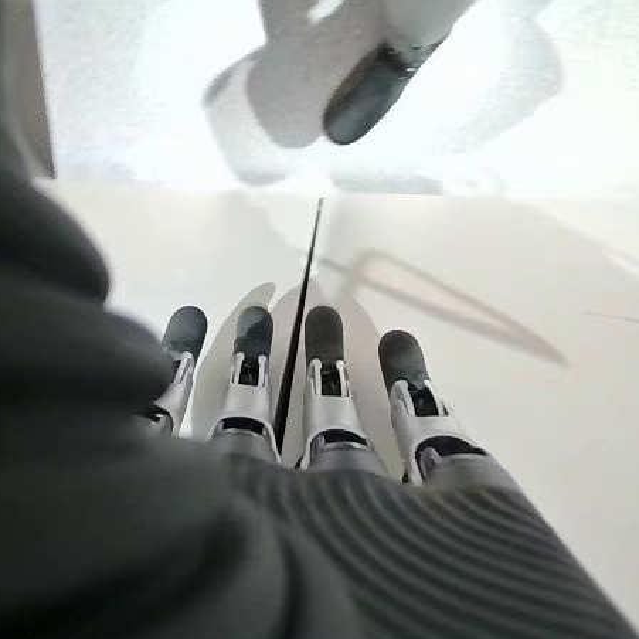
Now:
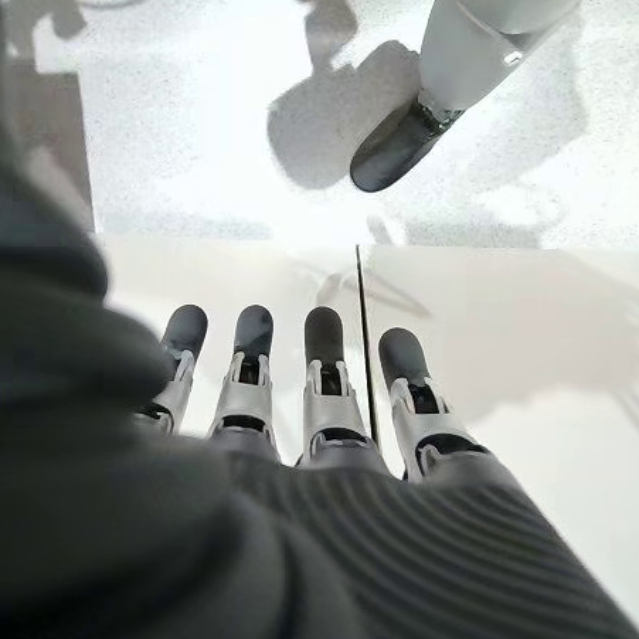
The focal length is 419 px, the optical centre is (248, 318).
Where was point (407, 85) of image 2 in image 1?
[377, 29]
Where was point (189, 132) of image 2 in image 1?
[154, 77]
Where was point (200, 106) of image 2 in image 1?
[166, 49]
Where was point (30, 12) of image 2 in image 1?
out of view
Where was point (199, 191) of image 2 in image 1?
[166, 141]
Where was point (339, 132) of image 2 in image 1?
[308, 78]
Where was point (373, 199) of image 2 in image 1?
[344, 150]
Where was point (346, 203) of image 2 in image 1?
[316, 153]
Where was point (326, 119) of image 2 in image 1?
[295, 64]
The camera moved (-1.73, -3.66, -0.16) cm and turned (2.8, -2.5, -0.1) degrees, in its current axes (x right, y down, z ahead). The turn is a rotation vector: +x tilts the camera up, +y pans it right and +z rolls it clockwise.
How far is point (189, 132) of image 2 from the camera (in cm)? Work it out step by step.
Match in image 1: (154, 77)
Lens distortion: small
Without the rotation = (154, 77) rotated by (-2.8, 2.5, 0.1) degrees = (176, 105)
Parallax in y = 105 − 132 = -27 px
Pixels from centre = 105 − 318 = -213 px
Depth = (focal length × move down − pixels from centre × move ahead) / parallax = (419 × (-3.66) − (-213) × (-0.16)) / (-27) = (-1533.54 − 34.08) / (-27) = -1567.62 / (-27) = 58.1 cm
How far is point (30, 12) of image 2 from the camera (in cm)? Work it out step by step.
Match in image 1: out of view, so can't triangulate
Estimated depth ≈ 56.5 cm
